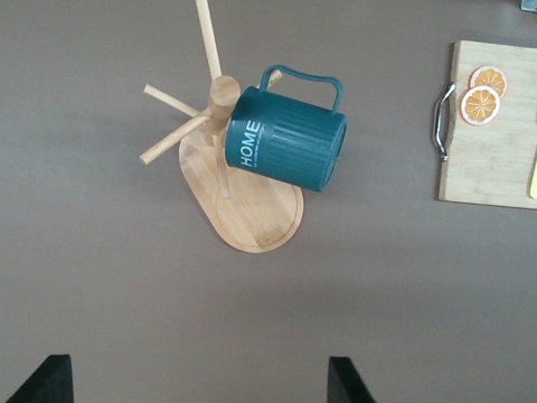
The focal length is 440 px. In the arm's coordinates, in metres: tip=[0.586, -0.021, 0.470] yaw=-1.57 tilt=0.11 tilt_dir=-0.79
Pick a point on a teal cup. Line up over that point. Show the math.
Teal cup: pixel (282, 138)
Going straight down, the gripper lands at: (196, 257)
Error right in the picture ≈ 0.076 m
Error up in the picture ≈ 0.129 m
Picture right, in the arm's axes = (cos(yaw), sin(yaw)) = (cos(-1.57), sin(-1.57)) = (0.001, -1.000)
Picture up, in the arm's axes = (-sin(yaw), cos(yaw)) = (1.000, 0.001)
Move = error right · picture right + error up · picture up = 0.076 · (0.001, -1.000) + 0.129 · (1.000, 0.001) = (0.129, -0.076) m
Target = tip + move = (0.586, -0.021) + (0.129, -0.076) = (0.715, -0.097) m
Length of the move = √(0.129² + (-0.076)²) = 0.150 m
Lined up before moving (within 0.02 m)? 0.150 ≥ 0.02, so no
